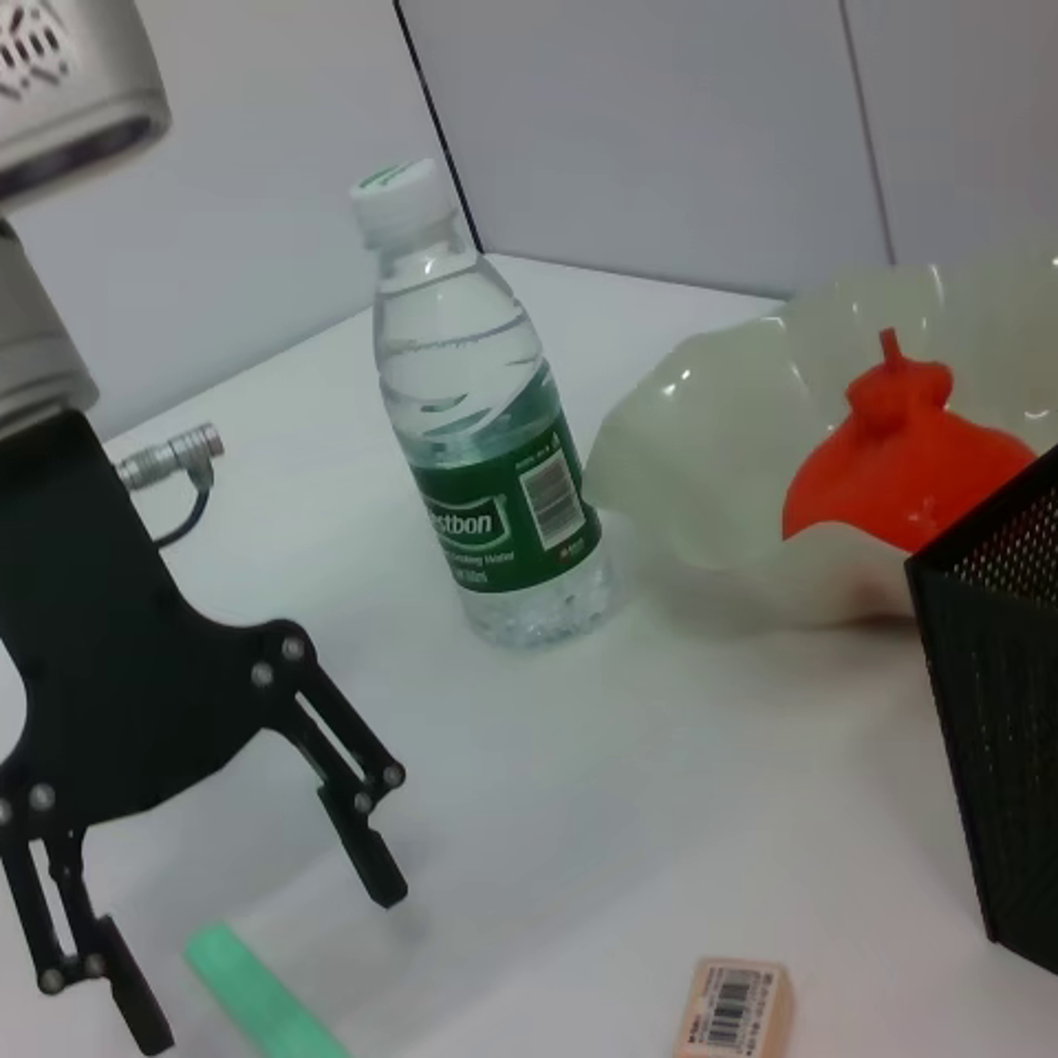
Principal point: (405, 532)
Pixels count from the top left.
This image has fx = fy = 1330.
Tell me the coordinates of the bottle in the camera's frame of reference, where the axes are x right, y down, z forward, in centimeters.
(2.6, -3.4, 45.2)
